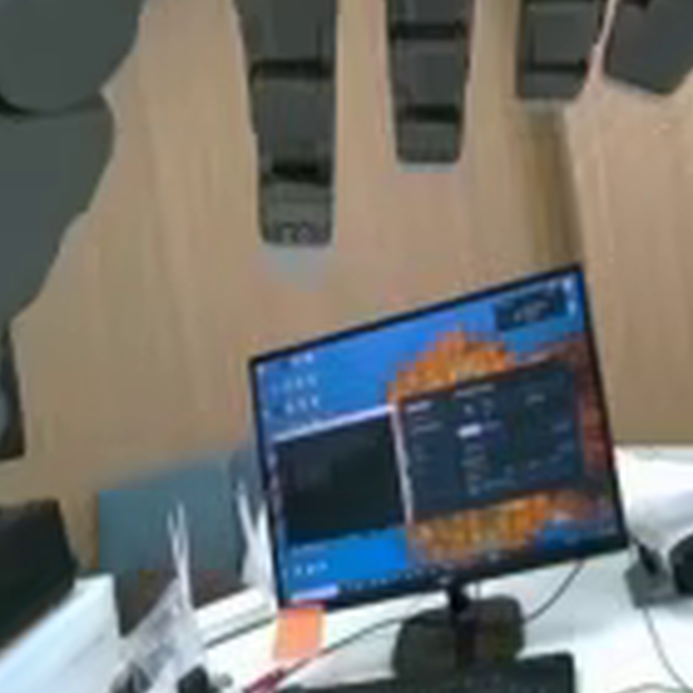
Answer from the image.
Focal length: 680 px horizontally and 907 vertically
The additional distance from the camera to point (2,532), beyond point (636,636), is 8.0 inches.
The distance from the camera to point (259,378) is 45.3 inches.
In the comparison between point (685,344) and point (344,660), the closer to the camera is point (344,660).
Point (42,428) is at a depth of 117.4 inches.
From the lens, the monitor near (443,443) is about 41.8 inches away.
